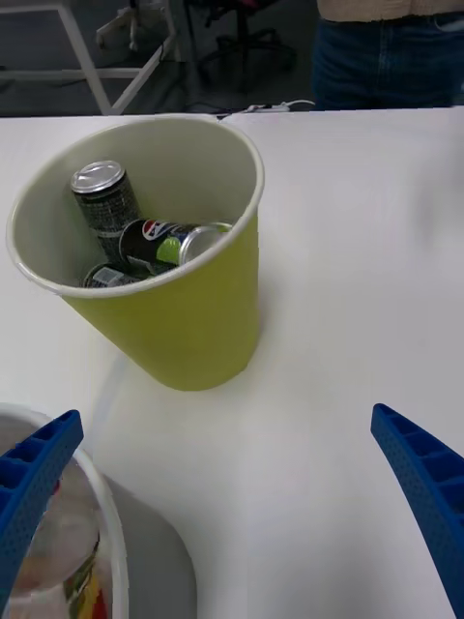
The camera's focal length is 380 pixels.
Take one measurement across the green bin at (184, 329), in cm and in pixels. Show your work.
Real size ≈ 22.4 cm
Edge pixels: (130, 357), (138, 120)
Apparent size = sqrt((138 - 130)^2 + (357 - 120)^2) = 237 px
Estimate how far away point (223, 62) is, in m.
2.724
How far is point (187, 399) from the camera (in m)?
0.438
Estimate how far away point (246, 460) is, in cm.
39.0
